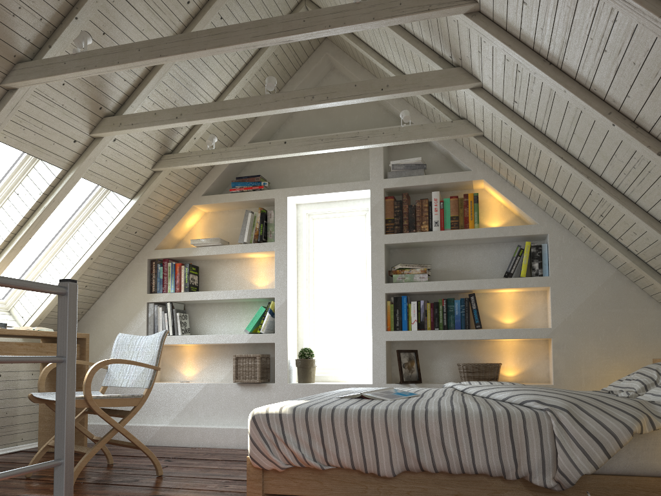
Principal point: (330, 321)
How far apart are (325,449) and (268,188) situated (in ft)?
8.87

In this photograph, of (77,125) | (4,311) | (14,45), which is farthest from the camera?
(4,311)

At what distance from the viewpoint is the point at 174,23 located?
9.90ft

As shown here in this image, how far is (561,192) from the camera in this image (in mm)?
3015

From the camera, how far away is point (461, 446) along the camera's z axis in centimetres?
180

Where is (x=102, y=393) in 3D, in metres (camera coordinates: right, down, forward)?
(-1.34, 0.42, 3.35)

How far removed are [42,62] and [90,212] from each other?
4.84 ft

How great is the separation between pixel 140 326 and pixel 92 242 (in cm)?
74

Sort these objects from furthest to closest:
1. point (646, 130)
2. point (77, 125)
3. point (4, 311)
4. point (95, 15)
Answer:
point (4, 311) → point (77, 125) → point (95, 15) → point (646, 130)

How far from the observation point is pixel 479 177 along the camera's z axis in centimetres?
368

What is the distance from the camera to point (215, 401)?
4.10 metres

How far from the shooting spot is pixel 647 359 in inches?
132

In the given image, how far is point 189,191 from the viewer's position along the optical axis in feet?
13.9

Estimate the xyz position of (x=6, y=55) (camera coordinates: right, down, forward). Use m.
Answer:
(-1.43, -1.18, 2.51)

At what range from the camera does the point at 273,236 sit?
13.4ft

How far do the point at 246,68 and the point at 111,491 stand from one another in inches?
105

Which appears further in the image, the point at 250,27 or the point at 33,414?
the point at 33,414

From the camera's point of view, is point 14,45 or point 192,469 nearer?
point 14,45

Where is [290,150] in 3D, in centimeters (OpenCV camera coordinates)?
(-24, -105, 348)

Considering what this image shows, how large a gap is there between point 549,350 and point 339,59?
2464mm

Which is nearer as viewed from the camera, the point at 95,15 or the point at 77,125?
the point at 95,15

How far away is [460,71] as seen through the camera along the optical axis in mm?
2620

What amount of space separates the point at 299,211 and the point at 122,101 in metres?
1.47
